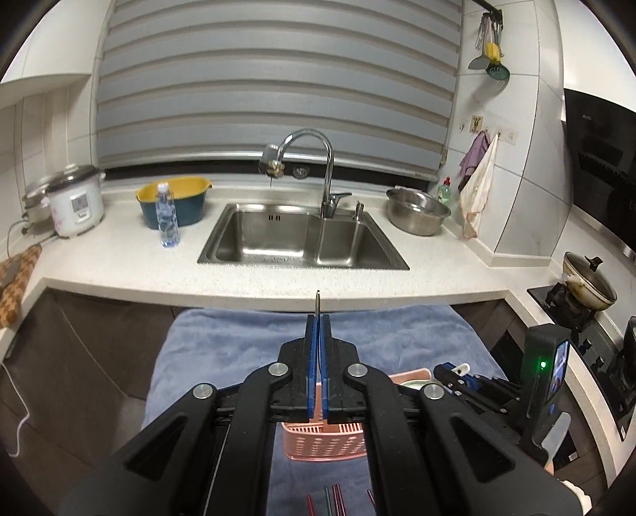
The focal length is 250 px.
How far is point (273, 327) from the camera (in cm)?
49.6
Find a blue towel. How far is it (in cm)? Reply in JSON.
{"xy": [238, 337], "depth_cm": 46.1}
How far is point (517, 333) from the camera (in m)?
0.59
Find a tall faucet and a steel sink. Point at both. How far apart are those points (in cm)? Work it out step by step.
Tall faucet: at (328, 165), depth ≈ 81.7 cm
Steel sink: at (302, 239), depth ≈ 98.8 cm
Gap in the image plane ≈ 26.7 cm
Depth gap = 98.8 - 81.7 = 17.1 cm
Distance = sqrt(gap in the image plane^2 + depth gap^2) = sqrt(26.7^2 + 17.1^2) = 31.7 cm
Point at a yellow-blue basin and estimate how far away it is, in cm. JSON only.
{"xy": [180, 202], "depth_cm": 63.3}
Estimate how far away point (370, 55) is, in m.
0.73
